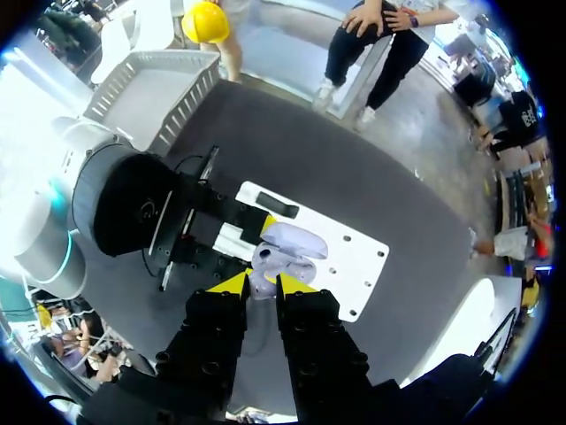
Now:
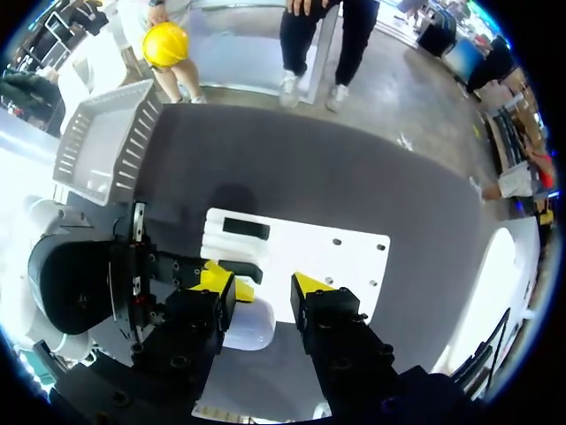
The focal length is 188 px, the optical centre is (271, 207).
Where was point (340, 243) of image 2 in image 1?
[349, 239]
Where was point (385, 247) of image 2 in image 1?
[384, 255]
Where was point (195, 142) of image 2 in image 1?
[244, 121]
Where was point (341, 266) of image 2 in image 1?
[346, 261]
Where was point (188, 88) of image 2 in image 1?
[229, 71]
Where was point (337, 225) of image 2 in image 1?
[349, 224]
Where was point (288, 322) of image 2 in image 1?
hidden
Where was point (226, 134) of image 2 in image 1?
[274, 122]
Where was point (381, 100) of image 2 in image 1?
[404, 132]
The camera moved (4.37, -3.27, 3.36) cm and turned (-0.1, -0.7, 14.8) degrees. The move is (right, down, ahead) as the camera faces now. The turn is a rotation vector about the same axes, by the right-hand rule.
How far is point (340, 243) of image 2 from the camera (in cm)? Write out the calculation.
Match in image 1: (349, 239)
Lens distortion: small
With the camera's turn undone = (349, 239) rotated by (0.1, 0.7, -14.8) degrees = (357, 217)
Disparity in y = 217 − 243 = -26 px
Pixels from centre = 217 − 207 = 10 px
Depth = (focal length × move down − pixels from centre × move ahead) ÷ disparity = (188 × (-3.27) − 10 × 3.36) ÷ (-26) = (-614.76 − 33.6) ÷ (-26) = -648.36 ÷ (-26) = 24.9 cm
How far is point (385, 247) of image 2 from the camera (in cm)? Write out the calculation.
Match in image 1: (384, 255)
Lens distortion: too large to triangulate
Depth ≈ 25.5 cm
